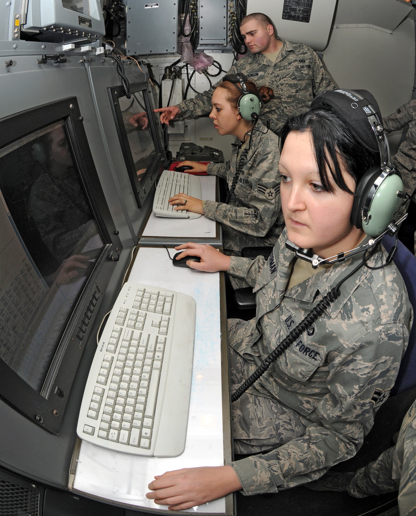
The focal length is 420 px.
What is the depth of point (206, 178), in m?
1.960
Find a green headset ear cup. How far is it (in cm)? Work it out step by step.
Position in the image: (363, 194)
Endpoints: (352, 225), (373, 165)
Apparent size = √((373 - 352)² + (225 - 165)²) = 64 px
Physical size ≈ 11.3 cm
Distance = focal length · physical size / apparent size = 420 · 11.3 / 64 = 74.2 cm
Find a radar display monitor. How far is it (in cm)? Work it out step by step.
Position in the image: (138, 137)
Endpoints: (130, 84), (142, 205)
Apparent size = √((142 - 130)² + (205 - 84)²) = 122 px
Physical size ≈ 42.9 cm
Distance = focal length · physical size / apparent size = 420 · 42.9 / 122 = 147.7 cm
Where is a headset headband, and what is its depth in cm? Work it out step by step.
Position in the image: (374, 127)
Endpoints: (352, 89), (393, 169)
Apparent size = √((393 - 352)² + (169 - 89)²) = 90 px
Physical size ≈ 15.7 cm
Distance = focal length · physical size / apparent size = 420 · 15.7 / 90 = 73.3 cm
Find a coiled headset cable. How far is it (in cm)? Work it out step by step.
Position in the image: (307, 323)
Endpoints: (231, 397), (397, 236)
Apparent size = √((397 - 231)² + (397 - 236)²) = 231 px
Physical size ≈ 50.3 cm
Distance = focal length · physical size / apparent size = 420 · 50.3 / 231 = 91.5 cm
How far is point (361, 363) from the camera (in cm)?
79.6
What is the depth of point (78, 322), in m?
0.881
